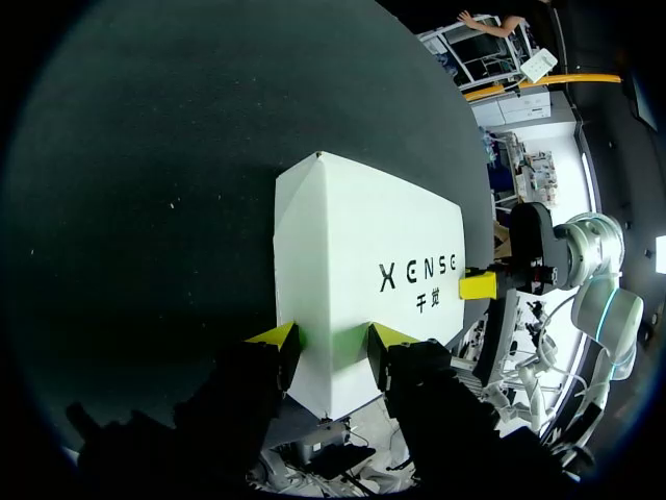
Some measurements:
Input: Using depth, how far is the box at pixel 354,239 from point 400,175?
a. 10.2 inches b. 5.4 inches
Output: b
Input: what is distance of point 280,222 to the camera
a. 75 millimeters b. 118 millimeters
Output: b
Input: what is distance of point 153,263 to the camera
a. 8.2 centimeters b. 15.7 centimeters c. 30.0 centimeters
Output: a
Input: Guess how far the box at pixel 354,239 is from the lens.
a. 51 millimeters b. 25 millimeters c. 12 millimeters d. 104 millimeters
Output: d
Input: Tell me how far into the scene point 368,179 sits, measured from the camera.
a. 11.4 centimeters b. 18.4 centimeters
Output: a
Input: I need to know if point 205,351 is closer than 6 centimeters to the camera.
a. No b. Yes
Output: a
